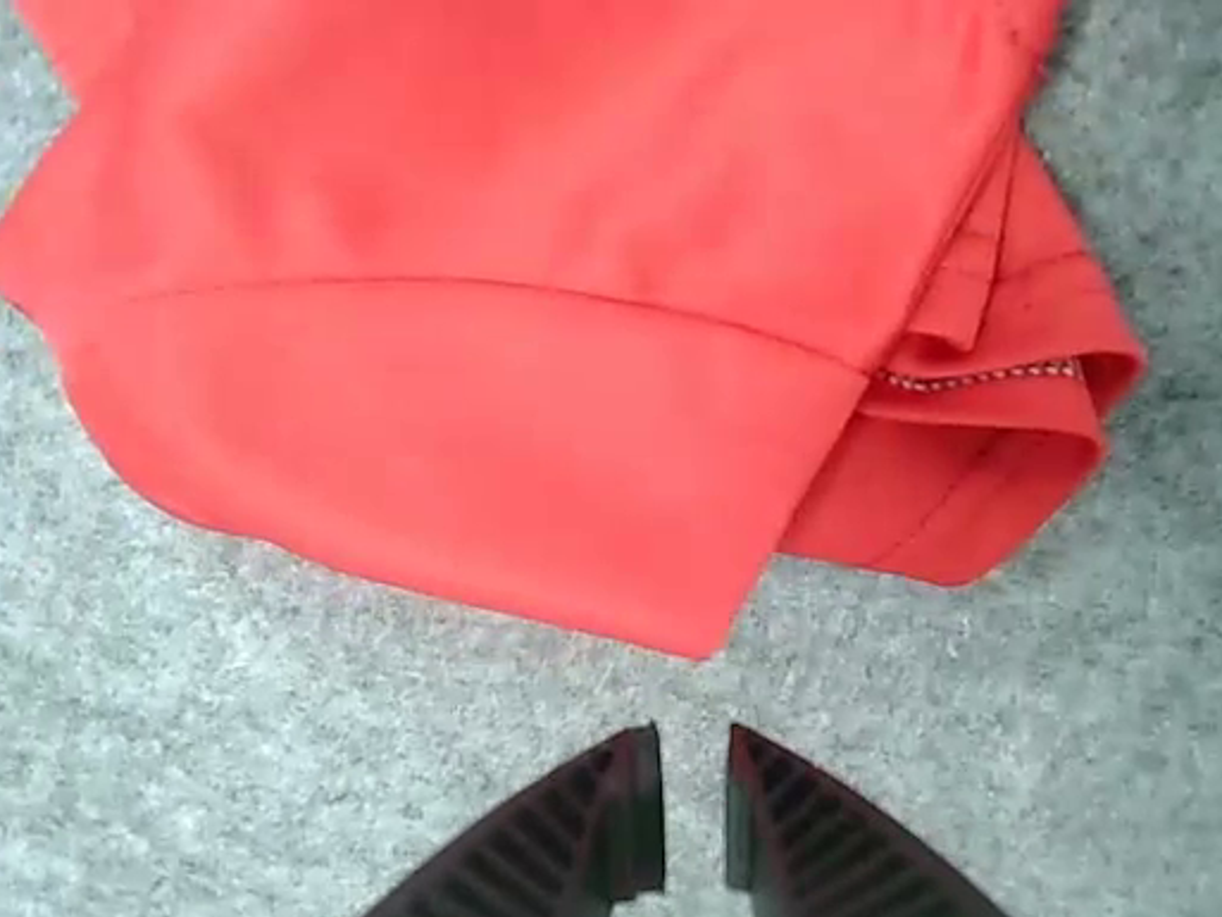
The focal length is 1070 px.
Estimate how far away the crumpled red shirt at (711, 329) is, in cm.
17.2
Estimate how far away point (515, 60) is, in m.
0.163
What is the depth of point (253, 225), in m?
0.167
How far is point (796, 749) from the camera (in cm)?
21.2
